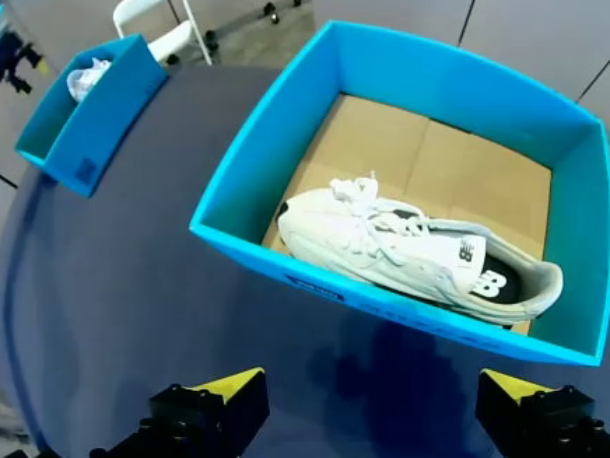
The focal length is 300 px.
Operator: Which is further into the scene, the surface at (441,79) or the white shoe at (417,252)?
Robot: the surface at (441,79)
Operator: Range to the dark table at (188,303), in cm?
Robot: approx. 36cm
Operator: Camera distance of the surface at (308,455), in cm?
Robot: approx. 27cm
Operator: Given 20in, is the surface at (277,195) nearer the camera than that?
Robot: yes
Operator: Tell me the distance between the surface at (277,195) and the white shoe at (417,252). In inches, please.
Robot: approx. 8in
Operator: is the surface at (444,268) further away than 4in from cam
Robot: yes
